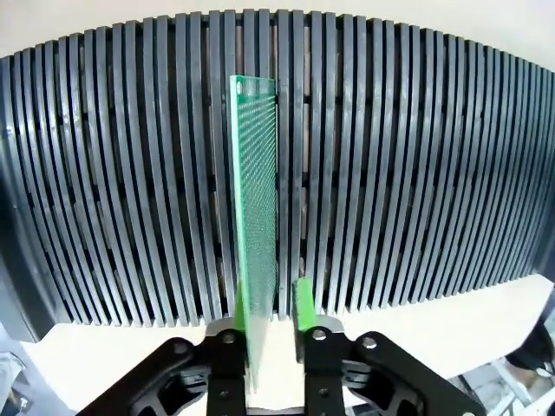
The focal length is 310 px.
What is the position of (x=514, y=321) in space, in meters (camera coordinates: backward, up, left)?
(-0.277, -0.128, -0.279)

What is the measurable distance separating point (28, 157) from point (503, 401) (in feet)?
7.427

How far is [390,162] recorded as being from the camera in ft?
0.547

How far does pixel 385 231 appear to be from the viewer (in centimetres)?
18.1

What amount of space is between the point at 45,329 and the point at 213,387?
16.3cm

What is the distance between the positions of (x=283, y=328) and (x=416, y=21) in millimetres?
227

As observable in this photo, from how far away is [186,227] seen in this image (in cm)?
16.5

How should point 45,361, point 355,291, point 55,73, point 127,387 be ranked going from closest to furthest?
point 127,387 < point 55,73 < point 355,291 < point 45,361

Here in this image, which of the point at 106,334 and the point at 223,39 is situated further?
the point at 106,334

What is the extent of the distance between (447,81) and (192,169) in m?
0.149

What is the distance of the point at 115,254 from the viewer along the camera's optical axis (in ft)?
0.531

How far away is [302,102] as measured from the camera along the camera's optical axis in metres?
0.145

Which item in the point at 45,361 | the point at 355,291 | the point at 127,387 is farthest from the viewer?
the point at 45,361

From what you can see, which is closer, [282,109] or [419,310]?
[282,109]

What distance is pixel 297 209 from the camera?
16.7cm

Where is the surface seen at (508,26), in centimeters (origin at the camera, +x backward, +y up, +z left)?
(-15.7, 14.0, -17.4)

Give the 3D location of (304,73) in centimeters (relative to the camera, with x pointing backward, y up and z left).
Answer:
(-14.4, 6.9, -1.4)

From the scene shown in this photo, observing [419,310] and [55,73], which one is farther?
[419,310]

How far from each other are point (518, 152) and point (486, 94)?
54 mm

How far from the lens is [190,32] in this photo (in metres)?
0.127

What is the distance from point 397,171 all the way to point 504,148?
0.291ft

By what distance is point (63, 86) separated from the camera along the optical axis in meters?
0.124

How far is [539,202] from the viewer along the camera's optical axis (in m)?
0.192
